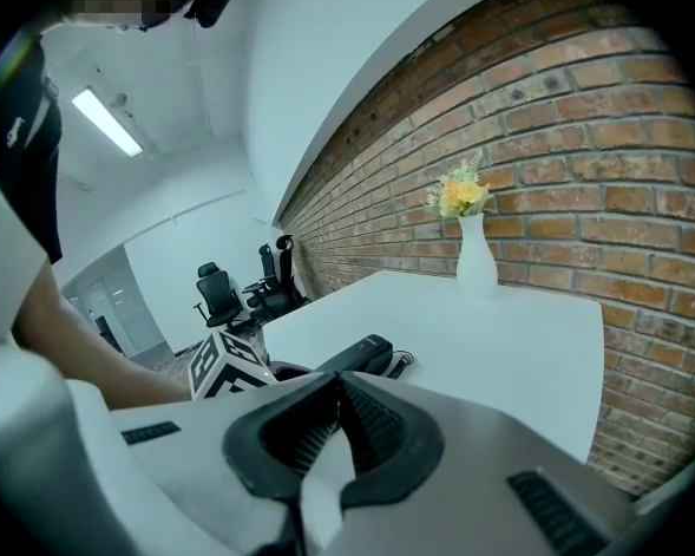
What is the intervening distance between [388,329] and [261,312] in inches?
70.07

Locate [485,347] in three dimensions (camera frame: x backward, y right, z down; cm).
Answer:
(-26.0, 24.5, 12.2)

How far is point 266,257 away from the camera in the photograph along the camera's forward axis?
7.956 feet

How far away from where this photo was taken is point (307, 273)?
219.3cm

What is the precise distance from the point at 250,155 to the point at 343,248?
2.101 metres

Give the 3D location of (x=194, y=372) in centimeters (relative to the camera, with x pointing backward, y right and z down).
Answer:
(-13.7, -16.0, 9.9)

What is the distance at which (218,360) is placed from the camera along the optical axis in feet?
0.422

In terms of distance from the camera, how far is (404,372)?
0.932ft

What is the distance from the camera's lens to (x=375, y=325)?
0.447 meters

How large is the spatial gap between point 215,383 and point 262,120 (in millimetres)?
1752

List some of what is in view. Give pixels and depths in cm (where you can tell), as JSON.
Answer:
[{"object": "handset", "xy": [359, 355], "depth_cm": 27.3}, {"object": "desk", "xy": [519, 328]}]

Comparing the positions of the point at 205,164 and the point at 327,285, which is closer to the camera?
the point at 327,285

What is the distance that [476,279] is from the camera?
373 millimetres

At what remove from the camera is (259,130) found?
123.3cm

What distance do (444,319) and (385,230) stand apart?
0.467 meters

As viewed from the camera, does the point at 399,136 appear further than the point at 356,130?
No

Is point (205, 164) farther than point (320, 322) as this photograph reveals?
Yes

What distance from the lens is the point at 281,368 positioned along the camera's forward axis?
0.251 meters
